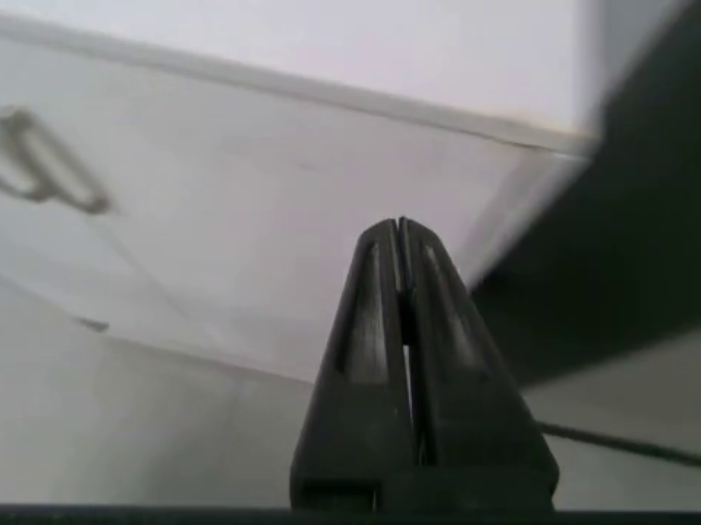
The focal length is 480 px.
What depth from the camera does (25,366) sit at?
95.9 cm

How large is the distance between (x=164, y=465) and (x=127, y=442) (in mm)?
85

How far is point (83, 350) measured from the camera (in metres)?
0.965

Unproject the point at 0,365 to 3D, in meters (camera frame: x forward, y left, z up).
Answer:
(0.958, 0.696, -0.205)

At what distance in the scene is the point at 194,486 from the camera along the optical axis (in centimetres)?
90.8

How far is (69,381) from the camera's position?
950 mm

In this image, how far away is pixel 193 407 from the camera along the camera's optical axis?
941mm

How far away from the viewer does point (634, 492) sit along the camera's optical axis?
2.978 ft

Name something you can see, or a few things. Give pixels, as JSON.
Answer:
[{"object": "handles", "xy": [53, 168]}]

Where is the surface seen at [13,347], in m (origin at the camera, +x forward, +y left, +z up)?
(0.970, 0.678, -0.172)

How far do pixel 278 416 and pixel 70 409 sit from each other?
40.3cm

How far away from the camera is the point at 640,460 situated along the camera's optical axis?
944mm

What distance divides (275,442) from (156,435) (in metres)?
0.231

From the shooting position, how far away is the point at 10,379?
0.950 metres

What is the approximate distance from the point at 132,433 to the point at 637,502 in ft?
3.281
